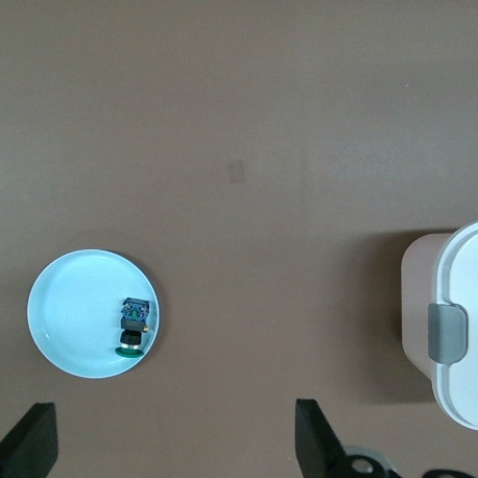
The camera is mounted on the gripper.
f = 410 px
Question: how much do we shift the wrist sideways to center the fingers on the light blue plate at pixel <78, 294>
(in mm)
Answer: left: 169

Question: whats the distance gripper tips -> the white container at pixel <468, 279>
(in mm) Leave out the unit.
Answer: 388

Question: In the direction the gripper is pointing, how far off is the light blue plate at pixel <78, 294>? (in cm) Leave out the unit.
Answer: 41.1

